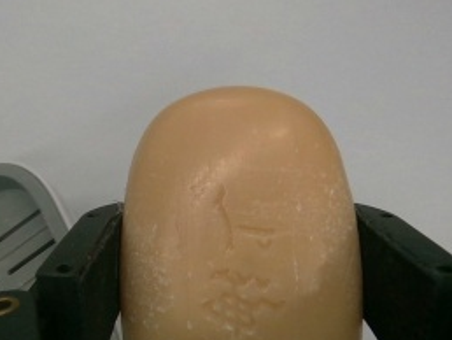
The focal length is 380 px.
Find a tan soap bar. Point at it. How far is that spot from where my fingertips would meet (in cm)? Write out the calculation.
Where the fingertips would meet: at (227, 234), depth ≈ 11.4 cm
Tan soap bar: at (242, 281), depth ≈ 7.2 cm
Ahead = object depth - fingertip depth = 7.2 - 11.4 = -4.2 cm
Right of the fingertips ≈ 0.0 cm
Down from the fingertips ≈ 0.6 cm
Straight-line distance = √(ahead² + right² + down²) = √((-4.2)² + 0.0² + 0.6²) = 4.2 cm
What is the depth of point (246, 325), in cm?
7.1
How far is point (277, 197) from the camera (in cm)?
7.7
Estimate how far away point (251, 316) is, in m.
0.071
